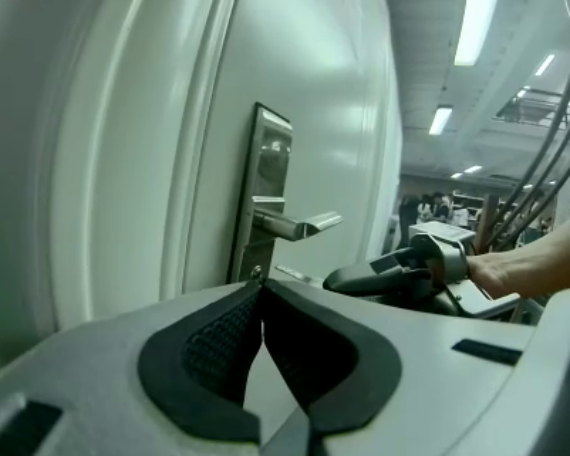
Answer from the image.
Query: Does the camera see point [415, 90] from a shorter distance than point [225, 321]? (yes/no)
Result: No.
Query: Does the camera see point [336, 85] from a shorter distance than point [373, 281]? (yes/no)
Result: No.
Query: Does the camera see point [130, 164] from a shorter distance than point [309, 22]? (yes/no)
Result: Yes.
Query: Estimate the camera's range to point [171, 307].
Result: ~8.1 cm.
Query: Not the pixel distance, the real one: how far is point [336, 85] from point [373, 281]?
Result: ~37.5 cm.
